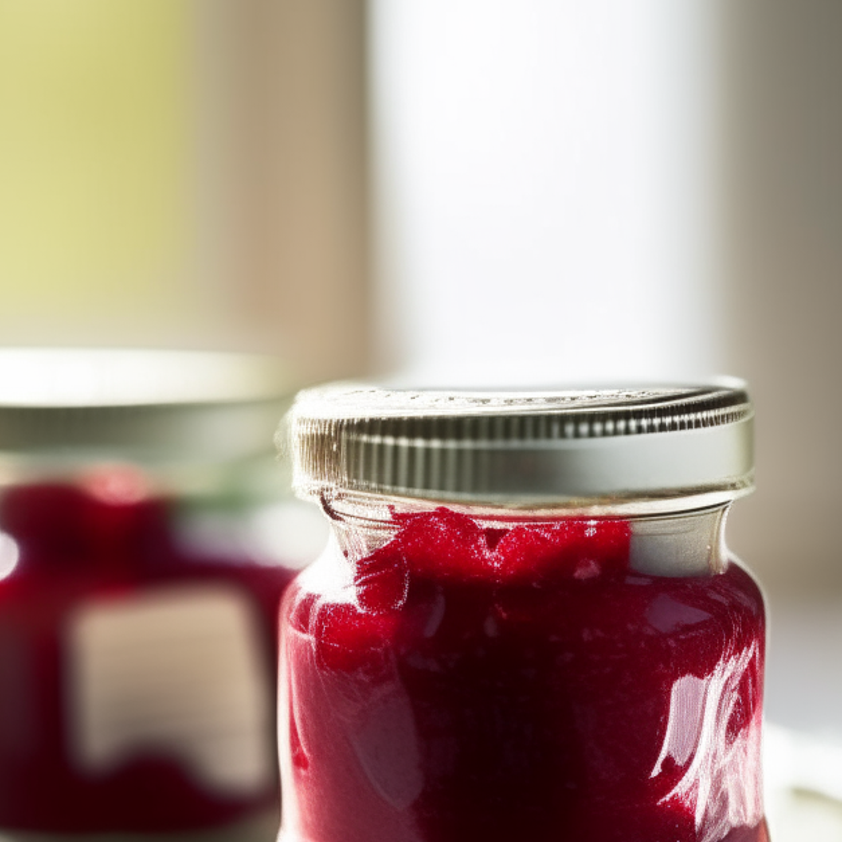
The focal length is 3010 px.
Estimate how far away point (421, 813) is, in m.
0.378
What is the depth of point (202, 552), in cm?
45.9
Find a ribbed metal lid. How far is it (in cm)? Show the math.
Pixel: (525, 441)
Edge pixels: (286, 441), (752, 441)
Span in pixels = 752 - 286 = 466 px
Real span ~ 5.8 cm
Depth = focal length * real span / span in pixels = 3010 * 5.8 / 466 = 37.5 cm
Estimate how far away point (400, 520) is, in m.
0.386
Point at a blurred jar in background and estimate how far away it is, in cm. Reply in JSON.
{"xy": [90, 595], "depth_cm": 44.9}
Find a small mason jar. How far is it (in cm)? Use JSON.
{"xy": [521, 688], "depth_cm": 37.2}
